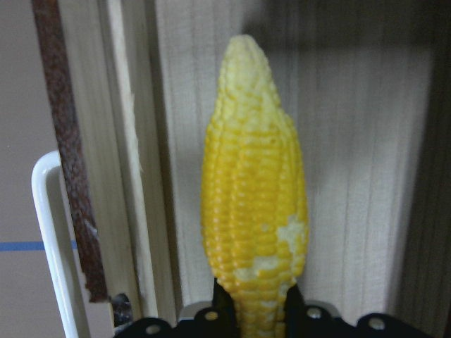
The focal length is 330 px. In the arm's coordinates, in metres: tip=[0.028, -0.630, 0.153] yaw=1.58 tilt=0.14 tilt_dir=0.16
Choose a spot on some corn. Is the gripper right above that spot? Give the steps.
Corn: pixel (254, 201)
Going straight down, the gripper lands at: (252, 287)
Error right in the image: about -0.002 m
Error up in the image: about 0.053 m
Image right, in the arm's axes = (cos(yaw), sin(yaw)) = (cos(1.58), sin(1.58)) = (-0.009, 1.000)
Image up, in the arm's axes = (-sin(yaw), cos(yaw)) = (-1.000, -0.009)
Move = error right * image right + error up * image up = -0.002 * (-0.009, 1.000) + 0.053 * (-1.000, -0.009) = (-0.053, -0.002) m
New position = tip + move = (0.028, -0.630) + (-0.053, -0.002) = (-0.025, -0.632) m
Length of the move = sqrt((-0.053)^2 + (-0.002)^2) = 0.053 m
Lined up (within 0.02 m)? 0.053 >= 0.02, so no
